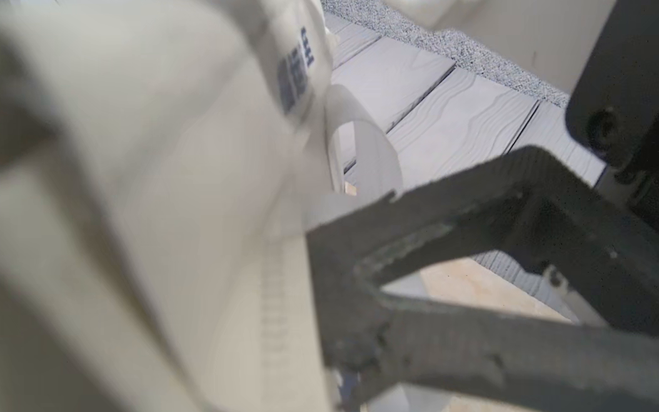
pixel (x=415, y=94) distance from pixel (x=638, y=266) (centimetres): 61
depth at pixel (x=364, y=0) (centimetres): 66
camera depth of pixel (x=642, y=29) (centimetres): 8
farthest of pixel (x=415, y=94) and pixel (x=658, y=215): pixel (x=415, y=94)
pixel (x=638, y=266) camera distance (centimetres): 7
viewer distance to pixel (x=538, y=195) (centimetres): 8
